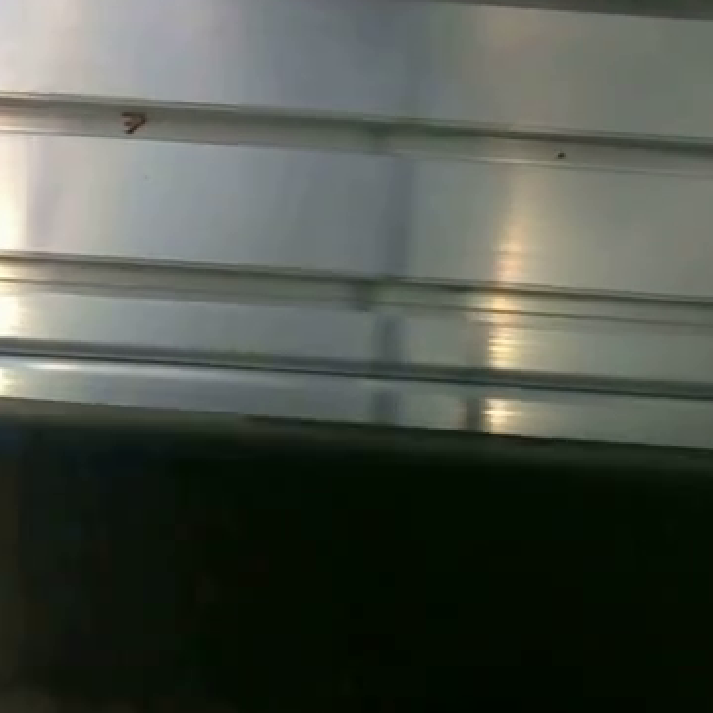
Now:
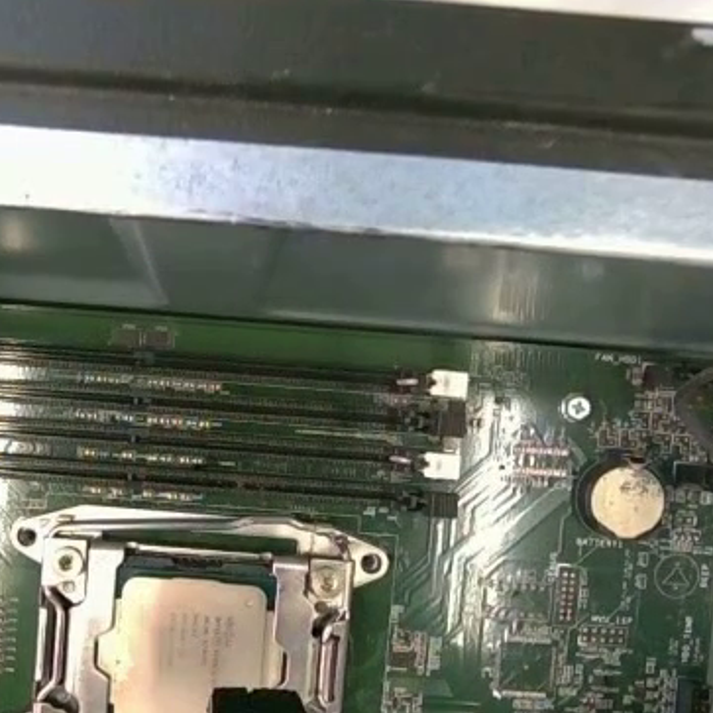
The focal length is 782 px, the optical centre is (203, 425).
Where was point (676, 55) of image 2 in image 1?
moved
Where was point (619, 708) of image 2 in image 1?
out of view
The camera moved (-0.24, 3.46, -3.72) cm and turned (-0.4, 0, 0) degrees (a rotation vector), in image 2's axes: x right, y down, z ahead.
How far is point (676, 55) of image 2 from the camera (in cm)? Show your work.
Same point in image 1: it moved, so can't triangulate
Estimated depth ≈ 6.1 cm
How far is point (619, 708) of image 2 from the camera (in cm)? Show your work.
Same point in image 1: out of view, so can't triangulate
Estimated depth ≈ 21.6 cm
